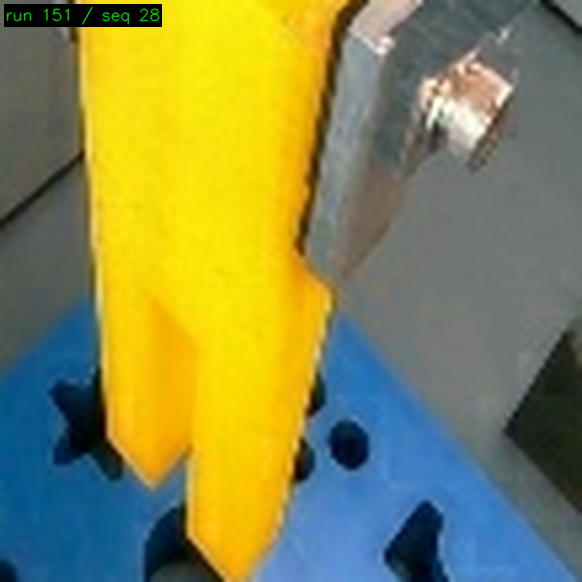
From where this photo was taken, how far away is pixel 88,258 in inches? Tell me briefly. 17.9 inches from the camera.
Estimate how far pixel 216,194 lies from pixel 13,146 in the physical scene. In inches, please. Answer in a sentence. I get 13.4 inches.
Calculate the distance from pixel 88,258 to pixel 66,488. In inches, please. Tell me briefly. Around 5.3 inches, point to point.
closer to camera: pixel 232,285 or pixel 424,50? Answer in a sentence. Pixel 424,50 is closer.
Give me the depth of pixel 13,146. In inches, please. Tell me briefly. 17.8 inches from the camera.
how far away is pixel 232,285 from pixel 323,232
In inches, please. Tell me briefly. Roughly 1.2 inches in a straight line.
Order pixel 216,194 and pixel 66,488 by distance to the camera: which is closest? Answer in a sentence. Pixel 216,194 sits closer.
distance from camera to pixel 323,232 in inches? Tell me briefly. About 5.1 inches.
